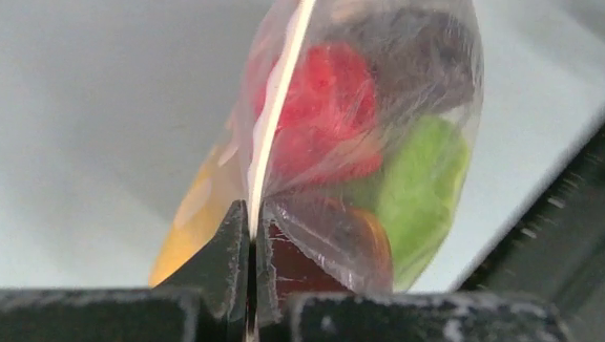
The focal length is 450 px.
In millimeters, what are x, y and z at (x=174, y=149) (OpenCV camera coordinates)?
(-103, -17, 354)

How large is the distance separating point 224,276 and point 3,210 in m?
0.340

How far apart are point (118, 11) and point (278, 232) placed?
325mm

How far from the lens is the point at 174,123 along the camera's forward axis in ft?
1.169

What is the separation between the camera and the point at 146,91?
357 millimetres

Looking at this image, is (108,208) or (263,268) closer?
(263,268)

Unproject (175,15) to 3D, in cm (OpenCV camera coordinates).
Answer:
(-10.6, -13.0, 36.4)

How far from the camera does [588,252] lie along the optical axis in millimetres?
366

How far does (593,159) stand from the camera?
0.374 metres

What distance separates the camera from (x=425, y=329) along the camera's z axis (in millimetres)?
34

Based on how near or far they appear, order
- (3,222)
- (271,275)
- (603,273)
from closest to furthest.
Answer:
(271,275)
(3,222)
(603,273)

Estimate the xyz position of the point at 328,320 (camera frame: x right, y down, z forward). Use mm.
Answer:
(2, 11, 34)

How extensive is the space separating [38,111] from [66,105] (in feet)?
0.079

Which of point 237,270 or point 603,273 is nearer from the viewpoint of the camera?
point 237,270

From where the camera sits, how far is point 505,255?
364mm

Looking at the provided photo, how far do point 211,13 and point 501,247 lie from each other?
0.297 meters

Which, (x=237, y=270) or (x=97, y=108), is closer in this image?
(x=237, y=270)

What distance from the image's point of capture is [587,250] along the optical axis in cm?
36.6

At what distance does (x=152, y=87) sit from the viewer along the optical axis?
0.357m

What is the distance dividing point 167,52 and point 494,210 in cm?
29.0

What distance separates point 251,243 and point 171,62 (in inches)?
11.43

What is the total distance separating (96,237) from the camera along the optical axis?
1.129 feet

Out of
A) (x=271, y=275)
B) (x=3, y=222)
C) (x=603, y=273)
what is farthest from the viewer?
(x=603, y=273)
